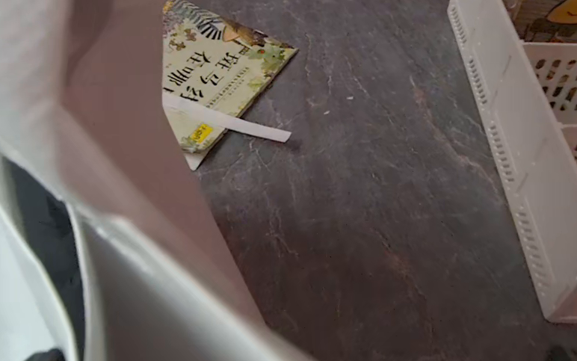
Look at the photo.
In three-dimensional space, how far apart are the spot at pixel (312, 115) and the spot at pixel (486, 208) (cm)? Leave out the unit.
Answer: 16.1
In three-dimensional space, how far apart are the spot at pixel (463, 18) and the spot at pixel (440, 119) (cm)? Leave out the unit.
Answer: 11.2
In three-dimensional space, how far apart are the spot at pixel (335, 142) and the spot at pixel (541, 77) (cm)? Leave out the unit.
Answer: 17.5
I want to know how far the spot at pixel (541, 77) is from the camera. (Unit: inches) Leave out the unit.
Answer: 15.6
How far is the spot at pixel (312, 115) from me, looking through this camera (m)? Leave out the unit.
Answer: 0.447
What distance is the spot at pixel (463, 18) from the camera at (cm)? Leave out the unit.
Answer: 48.2
